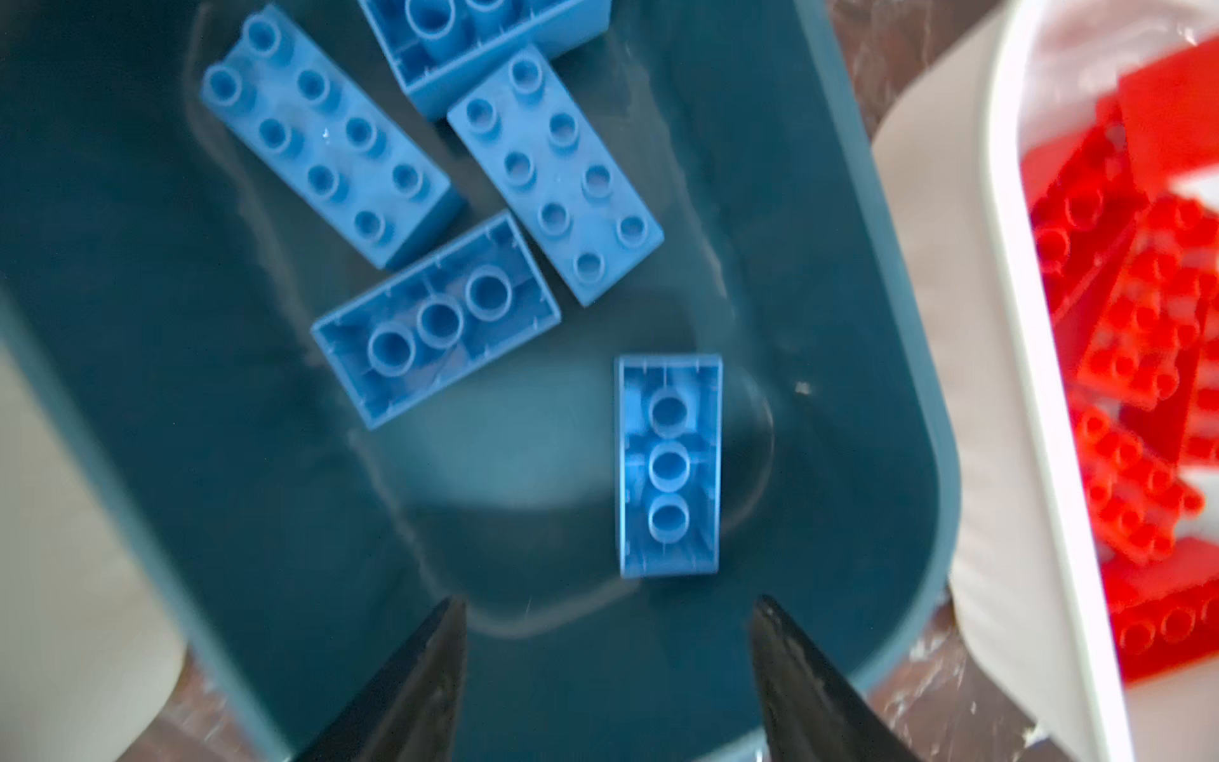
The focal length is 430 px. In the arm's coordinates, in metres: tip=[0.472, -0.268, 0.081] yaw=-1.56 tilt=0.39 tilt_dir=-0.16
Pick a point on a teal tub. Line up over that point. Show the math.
Teal tub: at (877, 369)
Spot straight below the gripper: (591, 514)
Offset right in the picture ≈ 0.065 m
Offset up in the picture ≈ 0.052 m
Picture right, in the arm's axes = (cos(yaw), sin(yaw)) = (cos(-1.56), sin(-1.56)) = (0.011, -1.000)
Picture up, in the arm's axes = (-sin(yaw), cos(yaw)) = (1.000, 0.011)
Move = offset right * picture right + offset up * picture up = 0.065 * (0.011, -1.000) + 0.052 * (1.000, 0.011) = (0.053, -0.064) m
Goal = tip + move = (0.472, -0.268) + (0.053, -0.064) = (0.525, -0.332) m
Length of the move = sqrt(0.053^2 + (-0.064)^2) = 0.083 m
Lined up before the move (within 0.02 m)? 0.083 >= 0.02, so no
